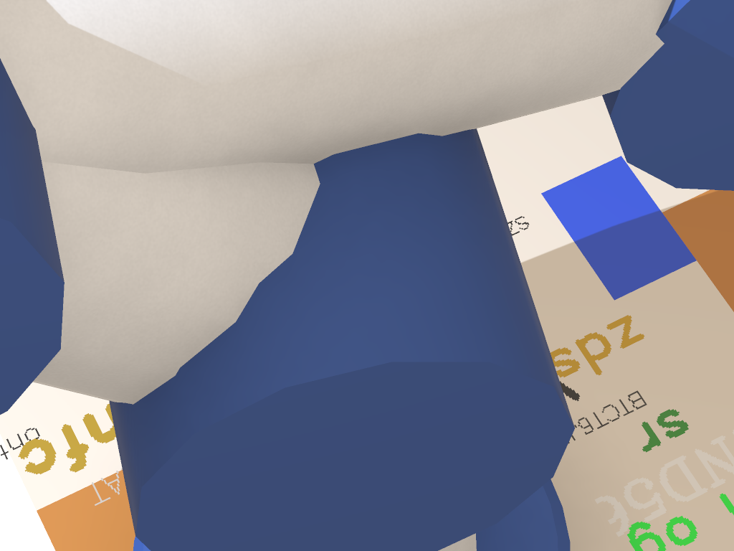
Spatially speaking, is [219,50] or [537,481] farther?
[537,481]

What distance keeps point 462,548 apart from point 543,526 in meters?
0.05

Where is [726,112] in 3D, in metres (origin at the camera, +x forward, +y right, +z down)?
(0.566, 0.096, -0.043)

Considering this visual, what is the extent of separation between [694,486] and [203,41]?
33.0 cm

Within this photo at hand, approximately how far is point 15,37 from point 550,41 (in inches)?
5.61

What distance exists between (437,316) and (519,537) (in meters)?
0.22

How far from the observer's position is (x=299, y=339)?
46.5cm

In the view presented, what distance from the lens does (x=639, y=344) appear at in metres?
0.75

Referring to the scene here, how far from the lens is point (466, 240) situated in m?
0.49

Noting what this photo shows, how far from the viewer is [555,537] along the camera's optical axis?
2.206ft

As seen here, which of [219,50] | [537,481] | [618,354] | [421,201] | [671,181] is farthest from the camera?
[618,354]

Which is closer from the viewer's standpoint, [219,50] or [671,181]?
[219,50]

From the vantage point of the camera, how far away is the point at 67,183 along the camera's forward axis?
43.5 cm

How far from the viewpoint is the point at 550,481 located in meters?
0.69

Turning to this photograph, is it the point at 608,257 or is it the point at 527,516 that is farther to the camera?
the point at 608,257

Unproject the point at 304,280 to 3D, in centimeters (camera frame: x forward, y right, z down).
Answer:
(47.3, -1.4, 0.1)

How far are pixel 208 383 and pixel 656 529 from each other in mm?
280

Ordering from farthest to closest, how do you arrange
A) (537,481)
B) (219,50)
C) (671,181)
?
(671,181), (537,481), (219,50)

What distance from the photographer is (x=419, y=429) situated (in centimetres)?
49.0

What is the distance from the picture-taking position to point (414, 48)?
48.0 centimetres

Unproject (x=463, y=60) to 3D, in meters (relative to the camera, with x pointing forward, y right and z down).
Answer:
(0.492, 0.022, -0.050)

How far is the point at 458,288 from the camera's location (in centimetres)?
48.0

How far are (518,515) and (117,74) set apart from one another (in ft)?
0.94
